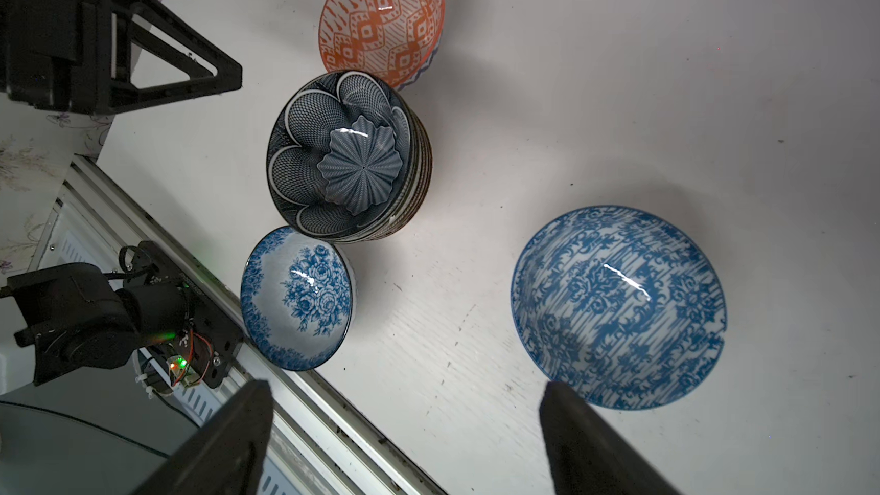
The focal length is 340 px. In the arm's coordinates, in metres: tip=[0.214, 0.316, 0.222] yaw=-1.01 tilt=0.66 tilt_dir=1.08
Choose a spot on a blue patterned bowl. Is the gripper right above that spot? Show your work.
Blue patterned bowl: pixel (619, 307)
Going straight down, the gripper lands at: (487, 292)
Offset right in the image ≈ 0.094 m
Offset up in the image ≈ -0.004 m
Image right, in the arm's axes = (cos(yaw), sin(yaw)) = (cos(-1.01), sin(-1.01)) = (0.532, -0.847)
Image up, in the arm's axes = (-sin(yaw), cos(yaw)) = (0.847, 0.532)
Move = offset right × image right + offset up × image up = 0.094 × (0.532, -0.847) + (-0.004) × (0.847, 0.532) = (0.047, -0.082) m
Target = tip + move = (0.214, 0.316) + (0.047, -0.082) = (0.261, 0.234) m
Length of the move = √(0.047² + (-0.082)²) = 0.095 m
Lined up (within 0.02 m)? 0.095 ≥ 0.02, so no
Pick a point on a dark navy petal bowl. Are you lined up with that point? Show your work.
Dark navy petal bowl: pixel (345, 159)
Going straight down, the gripper lands at: (487, 292)
Offset right in the image ≈ -0.105 m
Offset up in the image ≈ 0.101 m
Image right, in the arm's axes = (cos(yaw), sin(yaw)) = (cos(-1.01), sin(-1.01)) = (0.532, -0.847)
Image up, in the arm's axes = (-sin(yaw), cos(yaw)) = (0.847, 0.532)
Move = offset right × image right + offset up × image up = -0.105 × (0.532, -0.847) + 0.101 × (0.847, 0.532) = (0.030, 0.143) m
Target = tip + move = (0.214, 0.316) + (0.030, 0.143) = (0.244, 0.459) m
Length of the move = √(0.030² + 0.143²) = 0.146 m
Lined up (within 0.02 m)? 0.146 ≥ 0.02, so no
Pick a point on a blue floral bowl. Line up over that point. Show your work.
Blue floral bowl: pixel (298, 296)
Going straight down, the gripper lands at: (487, 292)
Offset right in the image ≈ -0.186 m
Offset up in the image ≈ -0.014 m
Image right, in the arm's axes = (cos(yaw), sin(yaw)) = (cos(-1.01), sin(-1.01)) = (0.532, -0.847)
Image up, in the arm's axes = (-sin(yaw), cos(yaw)) = (0.847, 0.532)
Move = offset right × image right + offset up × image up = -0.186 × (0.532, -0.847) + (-0.014) × (0.847, 0.532) = (-0.111, 0.150) m
Target = tip + move = (0.214, 0.316) + (-0.111, 0.150) = (0.103, 0.466) m
Length of the move = √((-0.111)² + 0.150²) = 0.187 m
Already lined up (within 0.02 m)? 0.187 ≥ 0.02, so no
